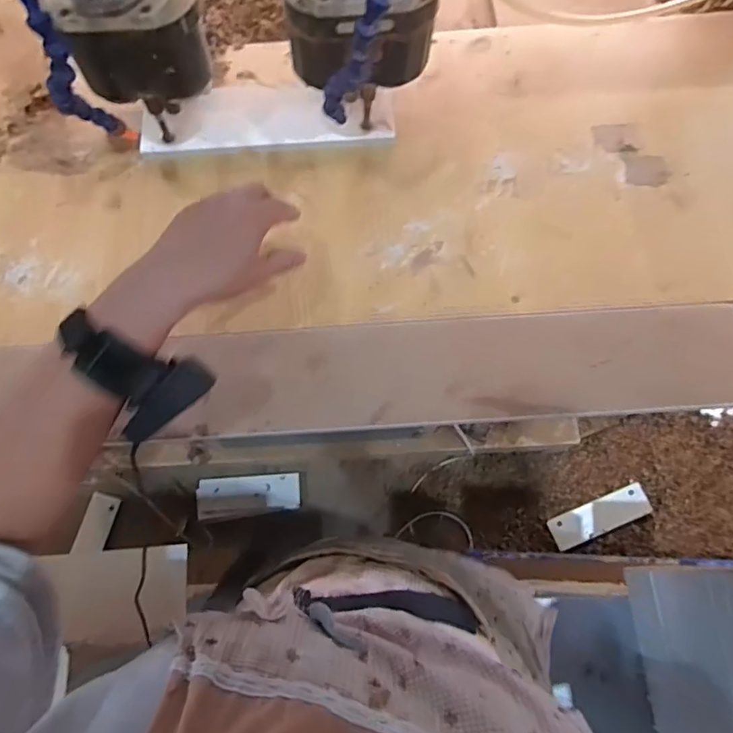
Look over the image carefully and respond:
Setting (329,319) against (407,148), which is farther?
(407,148)

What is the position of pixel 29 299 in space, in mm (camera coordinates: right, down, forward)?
(-339, -68, 512)

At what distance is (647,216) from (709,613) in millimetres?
489

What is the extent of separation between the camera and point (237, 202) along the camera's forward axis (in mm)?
376

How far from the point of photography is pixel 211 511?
58.02 inches

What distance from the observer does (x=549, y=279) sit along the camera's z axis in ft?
1.729

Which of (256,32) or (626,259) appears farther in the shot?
(256,32)

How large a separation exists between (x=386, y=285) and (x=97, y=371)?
283 millimetres

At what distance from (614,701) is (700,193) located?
745mm

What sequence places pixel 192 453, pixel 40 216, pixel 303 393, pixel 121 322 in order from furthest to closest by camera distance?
pixel 192 453 → pixel 40 216 → pixel 303 393 → pixel 121 322

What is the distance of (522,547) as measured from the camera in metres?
1.511

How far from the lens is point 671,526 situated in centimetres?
154.7

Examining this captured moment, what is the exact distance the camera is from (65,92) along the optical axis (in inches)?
14.06

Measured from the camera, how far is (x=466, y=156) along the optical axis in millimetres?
571

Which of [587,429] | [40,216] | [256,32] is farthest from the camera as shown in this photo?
[587,429]

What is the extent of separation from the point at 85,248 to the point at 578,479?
1.438 metres

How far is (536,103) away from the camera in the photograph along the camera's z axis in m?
0.602

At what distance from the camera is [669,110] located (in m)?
0.607

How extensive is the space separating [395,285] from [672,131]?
35.1cm

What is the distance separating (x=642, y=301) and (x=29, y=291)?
1.990 ft

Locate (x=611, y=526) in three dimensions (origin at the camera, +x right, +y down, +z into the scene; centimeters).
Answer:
(67.8, 44.5, 152.7)

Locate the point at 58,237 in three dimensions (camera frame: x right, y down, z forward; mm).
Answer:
(-320, -135, 531)

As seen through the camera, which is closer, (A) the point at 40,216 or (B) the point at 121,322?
(B) the point at 121,322
